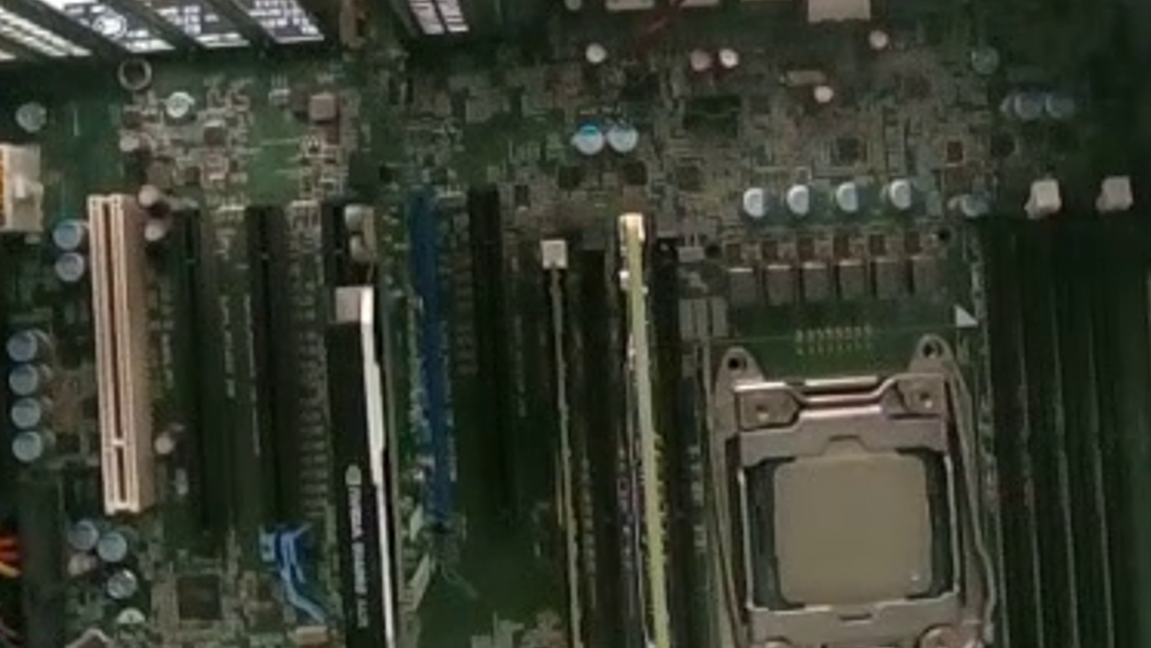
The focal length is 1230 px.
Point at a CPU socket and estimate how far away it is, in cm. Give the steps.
Location: (847, 479)
Edges: (732, 530), (978, 514)
Span in the image = √((978 - 732)² + (530 - 514)²) = 247 px
Real span ≈ 7.0 cm
Distance = focal length × real span / span in the image = 1230 × 7.0 / 247 = 34.9 cm
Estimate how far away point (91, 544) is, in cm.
33.0
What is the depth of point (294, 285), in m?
0.340
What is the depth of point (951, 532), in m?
0.340
